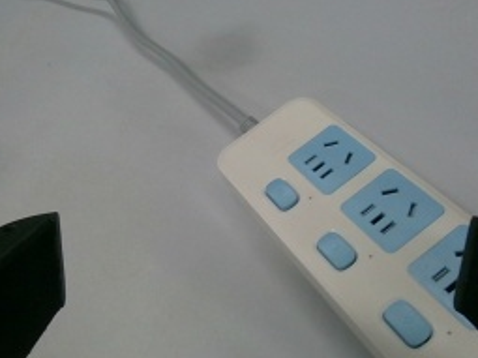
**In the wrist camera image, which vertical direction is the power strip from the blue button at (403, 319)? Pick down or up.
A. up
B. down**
A

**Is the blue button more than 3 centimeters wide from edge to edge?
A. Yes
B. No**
B

